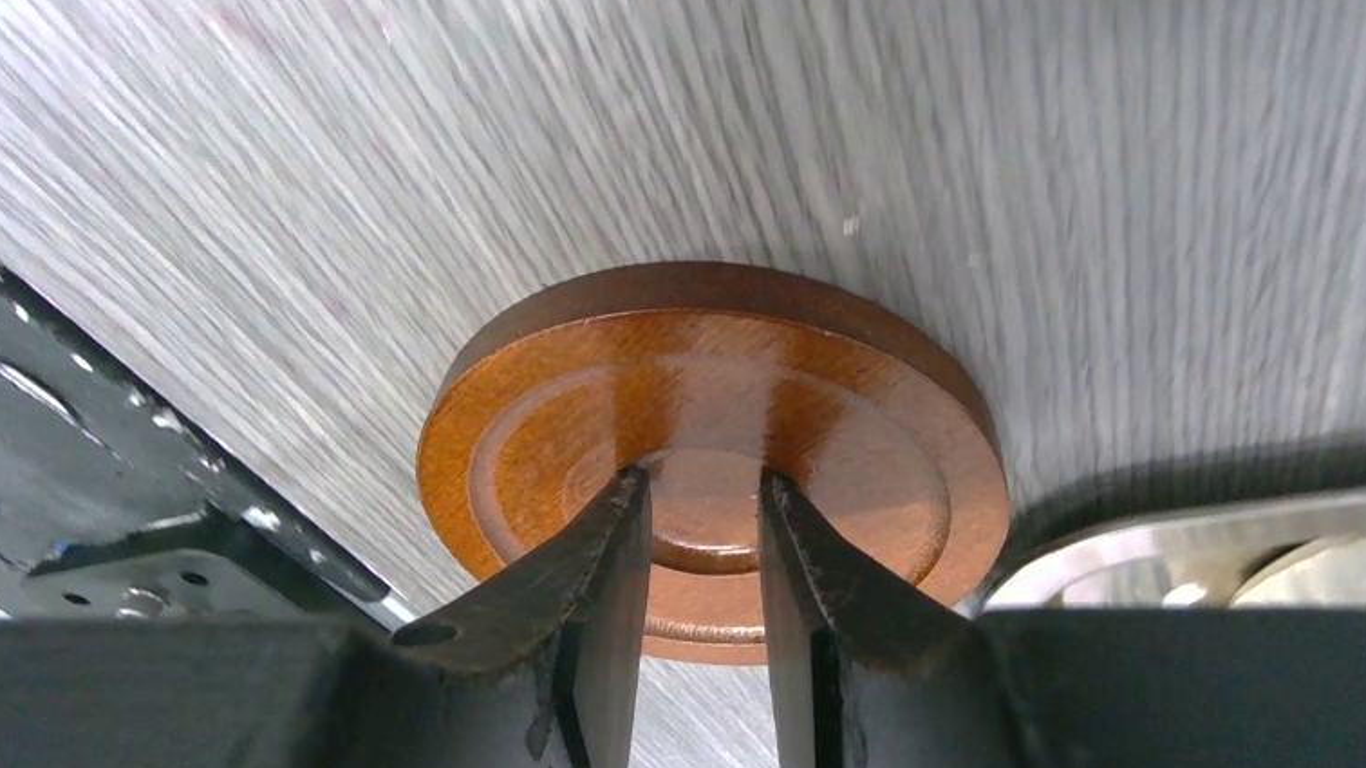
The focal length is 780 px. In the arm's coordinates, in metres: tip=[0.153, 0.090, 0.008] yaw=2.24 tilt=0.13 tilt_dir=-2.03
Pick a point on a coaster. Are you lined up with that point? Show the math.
Coaster: at (709, 450)
Spot straight below the gripper: (701, 489)
Error right in the image ≈ 0.002 m
Error up in the image ≈ 0.014 m
Image right, in the arm's axes = (cos(yaw), sin(yaw)) = (cos(2.24), sin(2.24)) = (-0.620, 0.784)
Image up, in the arm's axes = (-sin(yaw), cos(yaw)) = (-0.784, -0.620)
Move = error right × image right + error up × image up = 0.002 × (-0.620, 0.784) + 0.014 × (-0.784, -0.620) = (-0.012, -0.007) m
Target = tip + move = (0.153, 0.090) + (-0.012, -0.007) = (0.141, 0.083) m
Length of the move = √((-0.012)² + (-0.007)²) = 0.014 m
Lined up (within 0.02 m)? 0.014 < 0.02, so yes
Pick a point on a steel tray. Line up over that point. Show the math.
Steel tray: at (1189, 548)
Spot straight below the gripper: (701, 489)
Error right in the image ≈ 0.091 m
Error up in the image ≈ -0.004 m
Image right, in the arm's axes = (cos(yaw), sin(yaw)) = (cos(2.24), sin(2.24)) = (-0.620, 0.784)
Image up, in the arm's axes = (-sin(yaw), cos(yaw)) = (-0.784, -0.620)
Move = error right × image right + error up × image up = 0.091 × (-0.620, 0.784) + (-0.004) × (-0.784, -0.620) = (-0.053, 0.074) m
Target = tip + move = (0.153, 0.090) + (-0.053, 0.074) = (0.100, 0.164) m
Length of the move = √((-0.053)² + 0.074²) = 0.091 m
Already lined up (within 0.02 m)? 0.091 ≥ 0.02, so no
